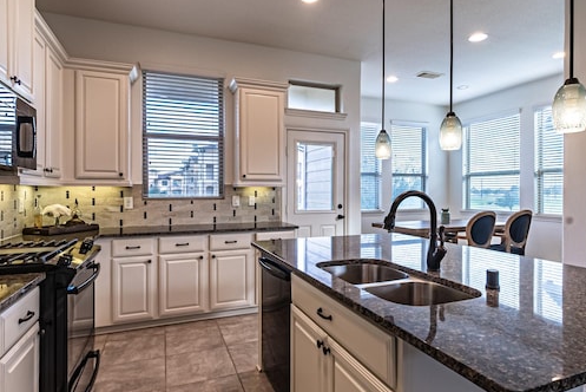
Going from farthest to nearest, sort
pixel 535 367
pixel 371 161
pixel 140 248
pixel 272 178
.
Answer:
pixel 371 161
pixel 272 178
pixel 140 248
pixel 535 367

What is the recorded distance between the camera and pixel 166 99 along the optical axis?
4.04 meters

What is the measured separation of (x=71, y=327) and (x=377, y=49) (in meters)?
4.11

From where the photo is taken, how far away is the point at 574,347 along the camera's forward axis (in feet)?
2.78

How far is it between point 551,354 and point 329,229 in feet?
12.9

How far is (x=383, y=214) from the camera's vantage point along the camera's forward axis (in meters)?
6.46

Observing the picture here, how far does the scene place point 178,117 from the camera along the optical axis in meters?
4.08

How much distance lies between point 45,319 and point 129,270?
5.47 ft

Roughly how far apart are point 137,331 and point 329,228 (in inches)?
96.9

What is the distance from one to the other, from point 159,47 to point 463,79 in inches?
171

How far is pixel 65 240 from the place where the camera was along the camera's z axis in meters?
2.73

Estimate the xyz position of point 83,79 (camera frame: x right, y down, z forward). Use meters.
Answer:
(-1.90, -1.06, 3.42)

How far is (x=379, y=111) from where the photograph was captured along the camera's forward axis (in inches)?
259

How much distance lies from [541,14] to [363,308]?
3831 millimetres

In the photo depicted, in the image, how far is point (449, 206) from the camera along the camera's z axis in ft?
23.1

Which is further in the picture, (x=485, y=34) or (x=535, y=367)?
(x=485, y=34)

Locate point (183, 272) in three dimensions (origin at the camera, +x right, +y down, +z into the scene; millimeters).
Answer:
(-1053, 737, 3563)

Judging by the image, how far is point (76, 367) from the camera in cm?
210

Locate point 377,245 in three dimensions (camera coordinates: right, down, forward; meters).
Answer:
(0.59, 0.34, 2.49)

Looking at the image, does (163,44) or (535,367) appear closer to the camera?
(535,367)

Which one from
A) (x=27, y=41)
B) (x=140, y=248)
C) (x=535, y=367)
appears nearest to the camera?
(x=535, y=367)

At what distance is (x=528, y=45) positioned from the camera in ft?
13.7

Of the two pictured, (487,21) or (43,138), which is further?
(487,21)
